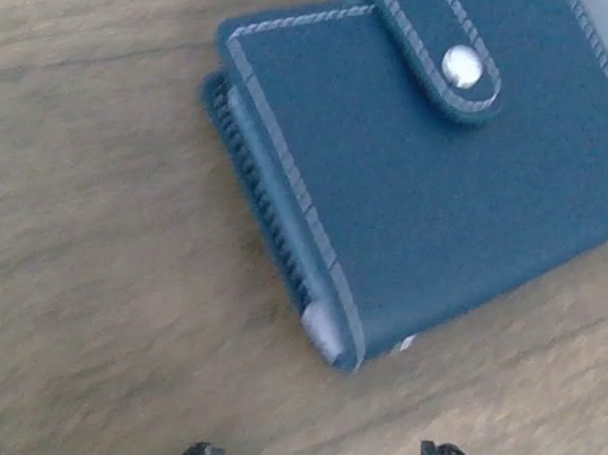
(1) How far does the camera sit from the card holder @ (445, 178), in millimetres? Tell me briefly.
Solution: The z-distance from the camera to the card holder @ (445, 178) is 144 millimetres.
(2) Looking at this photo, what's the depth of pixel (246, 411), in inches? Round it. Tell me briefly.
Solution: Along the camera's viewing axis, pixel (246, 411) is 5 inches out.
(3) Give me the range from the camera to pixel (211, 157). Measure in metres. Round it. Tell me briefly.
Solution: Along the camera's viewing axis, pixel (211, 157) is 0.15 metres out.
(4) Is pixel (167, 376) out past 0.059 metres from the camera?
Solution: Yes
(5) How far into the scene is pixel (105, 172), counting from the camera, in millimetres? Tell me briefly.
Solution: Along the camera's viewing axis, pixel (105, 172) is 137 millimetres out.
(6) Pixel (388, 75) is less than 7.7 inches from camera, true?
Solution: Yes
